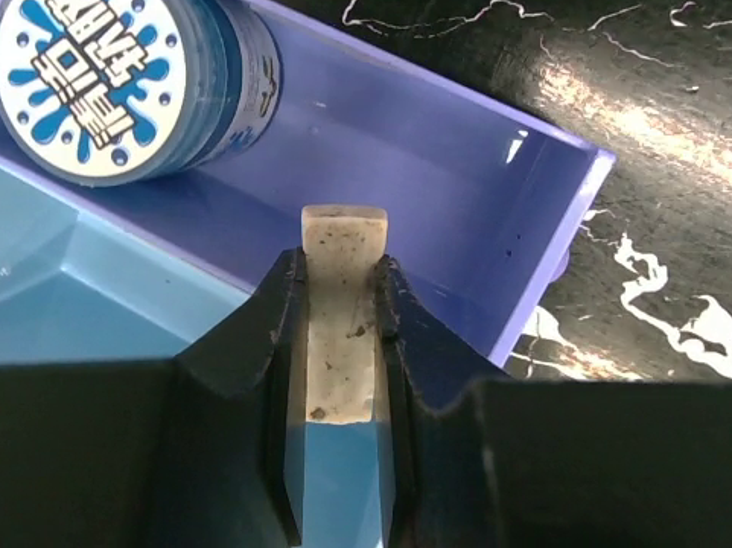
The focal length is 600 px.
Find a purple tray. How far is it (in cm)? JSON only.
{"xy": [484, 187], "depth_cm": 21.3}
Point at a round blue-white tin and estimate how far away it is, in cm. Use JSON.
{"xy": [136, 73], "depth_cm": 15.8}
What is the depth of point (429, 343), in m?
0.09
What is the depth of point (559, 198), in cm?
15.0
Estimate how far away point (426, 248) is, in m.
0.22
